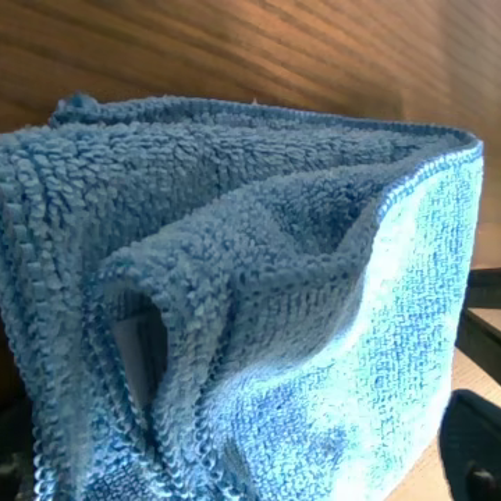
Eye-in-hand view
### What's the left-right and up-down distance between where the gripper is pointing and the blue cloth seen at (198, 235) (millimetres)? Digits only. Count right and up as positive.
-6, +40

